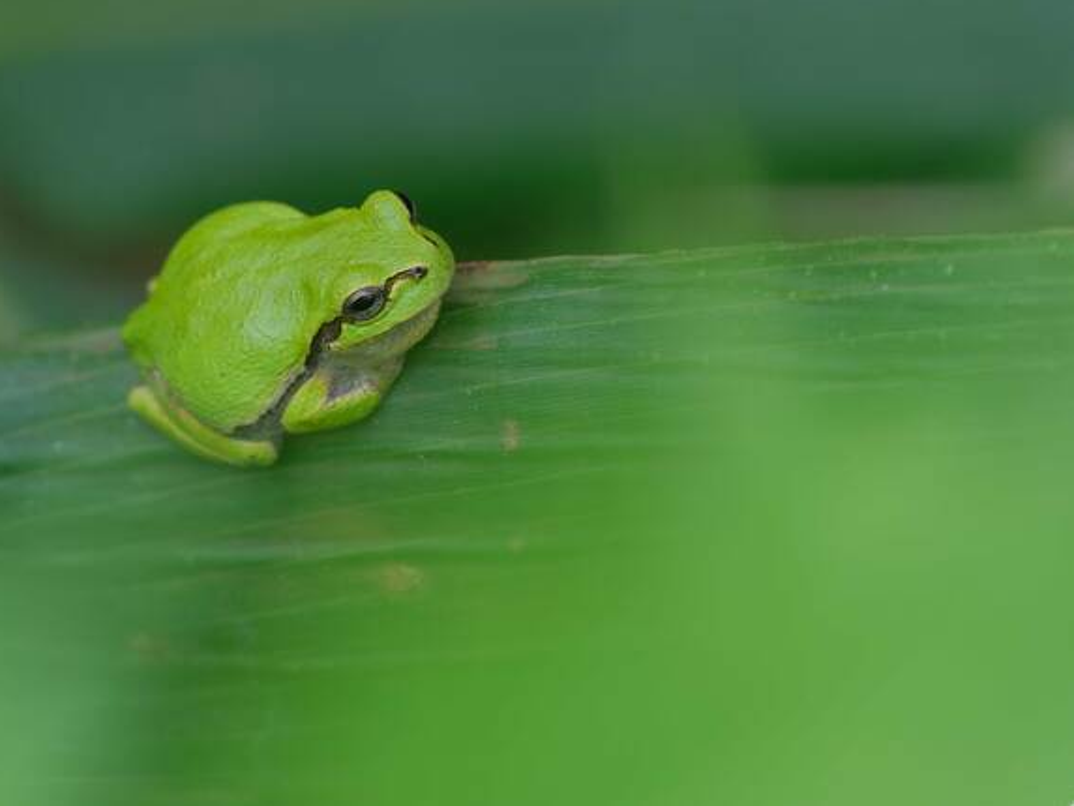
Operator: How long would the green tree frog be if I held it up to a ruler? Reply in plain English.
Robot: Roughly 2.9 cm at its longest.
